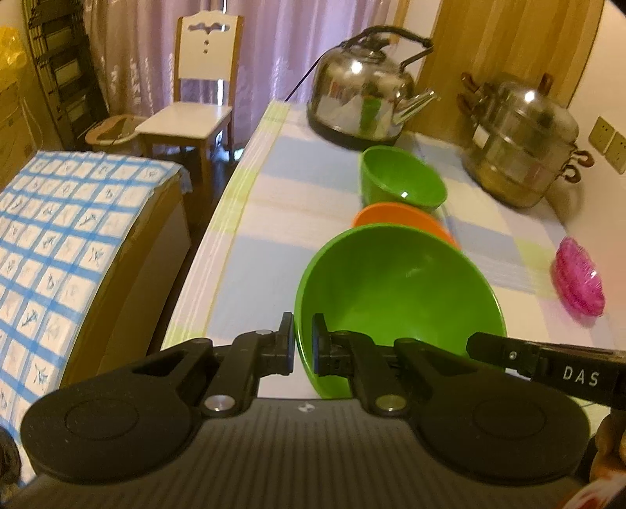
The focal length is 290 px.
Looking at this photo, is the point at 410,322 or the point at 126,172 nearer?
the point at 410,322

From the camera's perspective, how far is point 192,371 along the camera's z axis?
74mm

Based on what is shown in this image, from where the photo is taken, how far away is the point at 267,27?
3.988 ft

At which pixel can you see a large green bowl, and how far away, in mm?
(399, 298), 229 mm

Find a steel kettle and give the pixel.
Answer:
(364, 102)

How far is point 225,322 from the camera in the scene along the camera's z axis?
312mm

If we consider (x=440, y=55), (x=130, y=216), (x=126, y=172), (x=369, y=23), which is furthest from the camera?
(x=369, y=23)

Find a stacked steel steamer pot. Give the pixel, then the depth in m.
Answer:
[524, 145], 0.474 m

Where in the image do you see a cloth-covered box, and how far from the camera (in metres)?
(71, 243), 0.647 metres

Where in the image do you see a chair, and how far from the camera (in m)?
(196,98), 1.517 m

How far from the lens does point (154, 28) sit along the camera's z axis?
1.168 meters

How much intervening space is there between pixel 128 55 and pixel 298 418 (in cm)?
210.4

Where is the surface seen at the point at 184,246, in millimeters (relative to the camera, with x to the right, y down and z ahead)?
(-528, -10, 1201)

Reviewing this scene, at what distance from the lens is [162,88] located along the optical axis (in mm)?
1456

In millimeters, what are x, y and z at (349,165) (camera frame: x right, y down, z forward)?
(89, -165, 565)

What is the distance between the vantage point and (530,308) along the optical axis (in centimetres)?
39.4

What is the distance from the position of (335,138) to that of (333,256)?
0.471 m

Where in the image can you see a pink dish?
[579, 282]

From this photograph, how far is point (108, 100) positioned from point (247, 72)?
110.8 centimetres

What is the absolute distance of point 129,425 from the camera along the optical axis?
0.148ft

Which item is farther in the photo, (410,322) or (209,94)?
(209,94)

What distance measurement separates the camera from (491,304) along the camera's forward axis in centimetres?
17.9

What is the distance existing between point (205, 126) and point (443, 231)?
1275mm
